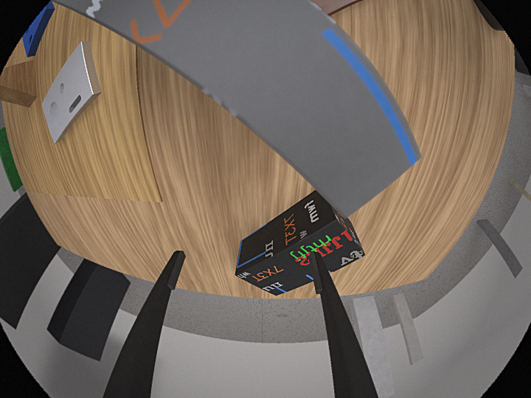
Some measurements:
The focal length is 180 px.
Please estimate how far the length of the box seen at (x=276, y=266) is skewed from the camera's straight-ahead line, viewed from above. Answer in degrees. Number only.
44
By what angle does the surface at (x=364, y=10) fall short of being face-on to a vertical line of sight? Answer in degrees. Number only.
0
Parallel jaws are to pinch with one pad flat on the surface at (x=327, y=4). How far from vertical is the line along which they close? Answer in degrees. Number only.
0
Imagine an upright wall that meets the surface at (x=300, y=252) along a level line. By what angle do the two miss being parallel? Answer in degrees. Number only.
90
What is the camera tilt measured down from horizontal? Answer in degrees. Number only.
55
